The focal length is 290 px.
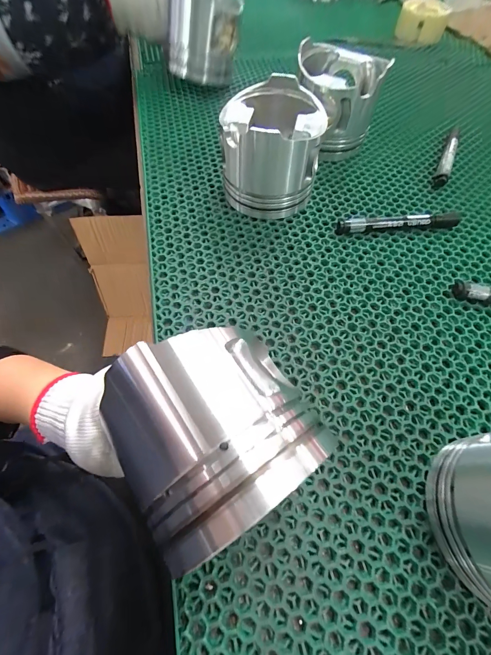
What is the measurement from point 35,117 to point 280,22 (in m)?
0.621

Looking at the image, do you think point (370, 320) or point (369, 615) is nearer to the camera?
point (369, 615)

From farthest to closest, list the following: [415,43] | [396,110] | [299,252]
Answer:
[415,43] > [396,110] > [299,252]

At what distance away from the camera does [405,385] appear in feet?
0.844

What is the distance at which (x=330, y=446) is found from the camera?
234mm

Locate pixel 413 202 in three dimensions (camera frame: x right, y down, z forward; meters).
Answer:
(0.212, -0.158, 0.365)

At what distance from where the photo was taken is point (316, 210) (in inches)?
13.95

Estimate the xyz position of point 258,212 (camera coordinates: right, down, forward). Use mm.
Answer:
(16, -136, 340)

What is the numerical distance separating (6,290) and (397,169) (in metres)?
1.480

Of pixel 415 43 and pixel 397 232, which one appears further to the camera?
pixel 415 43

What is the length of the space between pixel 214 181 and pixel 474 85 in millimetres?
522

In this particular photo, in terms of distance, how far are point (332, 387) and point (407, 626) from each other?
6.21 inches

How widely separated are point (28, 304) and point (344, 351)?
1.404m

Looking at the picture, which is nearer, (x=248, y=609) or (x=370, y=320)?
(x=248, y=609)

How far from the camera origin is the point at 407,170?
0.392m

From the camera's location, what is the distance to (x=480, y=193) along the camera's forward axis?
0.373 m

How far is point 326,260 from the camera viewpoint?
319mm

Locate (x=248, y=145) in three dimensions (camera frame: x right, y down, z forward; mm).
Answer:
(3, -177, 281)

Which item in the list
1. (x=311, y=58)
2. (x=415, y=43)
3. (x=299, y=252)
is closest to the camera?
(x=299, y=252)

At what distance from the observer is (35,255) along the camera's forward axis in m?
1.172

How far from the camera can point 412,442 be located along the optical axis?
0.772 feet

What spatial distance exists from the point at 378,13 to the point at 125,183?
781 mm

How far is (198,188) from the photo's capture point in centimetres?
37.6
